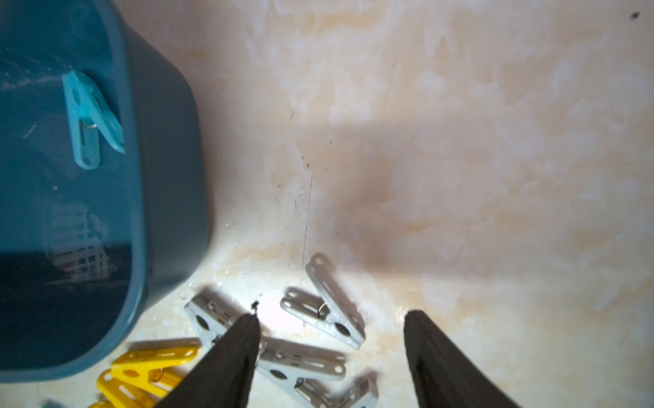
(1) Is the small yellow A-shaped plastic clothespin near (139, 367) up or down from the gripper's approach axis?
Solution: down
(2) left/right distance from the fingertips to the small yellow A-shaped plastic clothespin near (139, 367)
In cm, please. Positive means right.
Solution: -12.4
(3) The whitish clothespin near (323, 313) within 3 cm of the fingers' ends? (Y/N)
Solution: N
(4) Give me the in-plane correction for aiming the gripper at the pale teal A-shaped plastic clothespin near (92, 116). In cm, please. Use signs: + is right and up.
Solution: (-15.1, 6.8)
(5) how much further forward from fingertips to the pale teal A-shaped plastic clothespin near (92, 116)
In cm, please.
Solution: 8.9
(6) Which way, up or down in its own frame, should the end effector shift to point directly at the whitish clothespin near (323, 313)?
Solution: down
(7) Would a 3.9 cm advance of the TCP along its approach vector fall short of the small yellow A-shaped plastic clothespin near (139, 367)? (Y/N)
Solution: N
